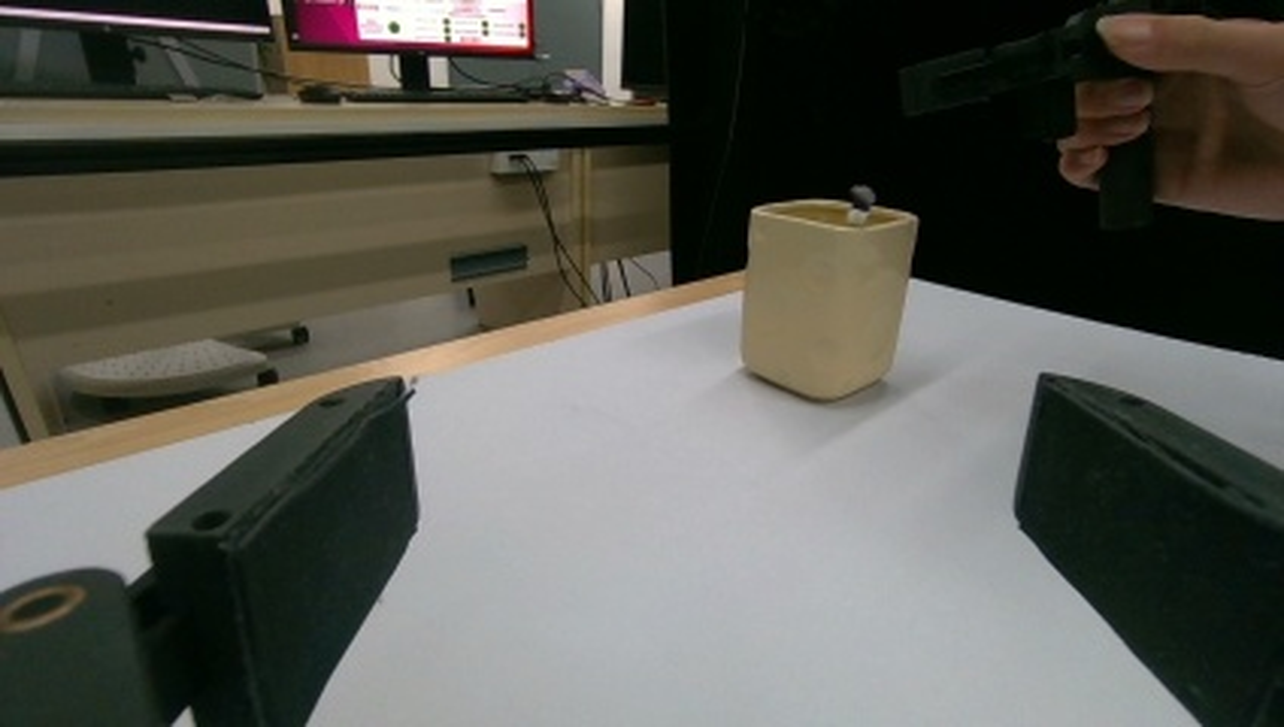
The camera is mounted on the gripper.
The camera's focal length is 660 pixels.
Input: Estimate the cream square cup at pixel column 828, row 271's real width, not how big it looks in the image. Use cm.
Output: 9.8 centimetres.
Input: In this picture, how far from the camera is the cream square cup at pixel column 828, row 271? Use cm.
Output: 36.7 centimetres.
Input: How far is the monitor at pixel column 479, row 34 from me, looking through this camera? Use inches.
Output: 66.5 inches.
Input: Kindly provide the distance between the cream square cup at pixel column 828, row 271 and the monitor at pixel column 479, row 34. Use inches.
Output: 64.2 inches.
